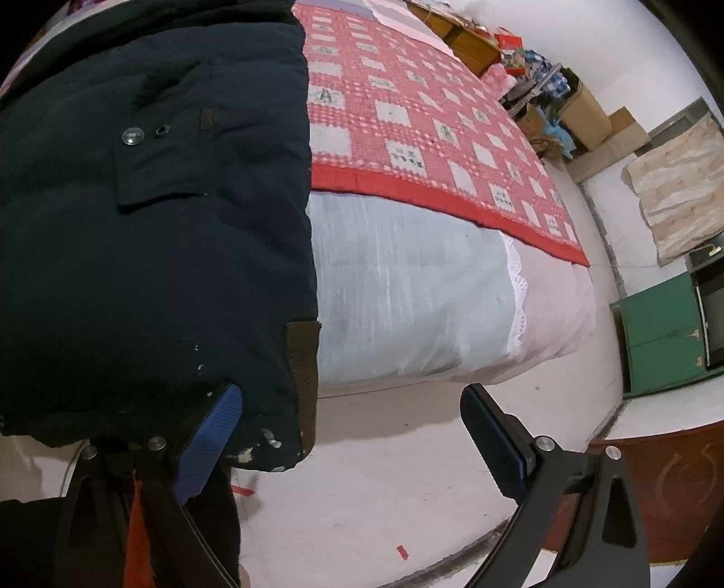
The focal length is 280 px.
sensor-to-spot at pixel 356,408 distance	64.9 cm
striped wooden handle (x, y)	Not in frame
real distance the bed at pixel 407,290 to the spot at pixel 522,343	18.0 cm
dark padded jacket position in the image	154,253
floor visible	Yep
